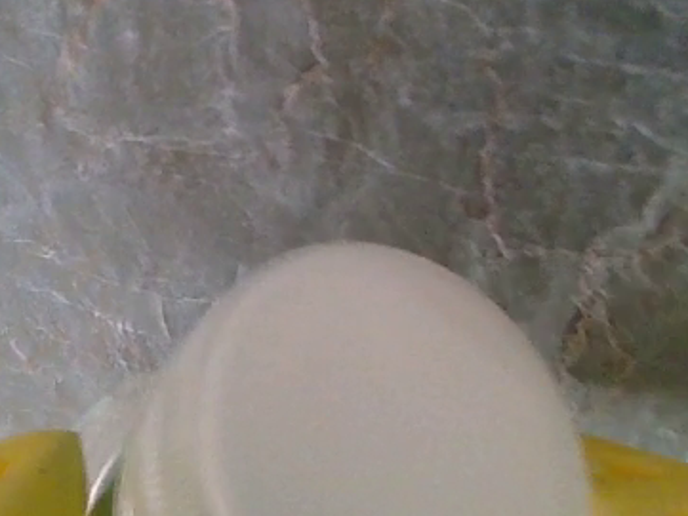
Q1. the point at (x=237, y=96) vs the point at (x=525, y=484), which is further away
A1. The point at (x=237, y=96).

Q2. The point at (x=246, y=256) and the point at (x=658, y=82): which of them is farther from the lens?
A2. The point at (x=246, y=256).

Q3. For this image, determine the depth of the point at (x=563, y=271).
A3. Roughly 3.4 inches.

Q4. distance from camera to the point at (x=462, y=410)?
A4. Roughly 2.6 inches.

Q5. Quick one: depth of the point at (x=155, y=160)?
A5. Roughly 4.1 inches.

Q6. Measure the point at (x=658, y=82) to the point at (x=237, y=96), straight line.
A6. Roughly 1.9 inches.

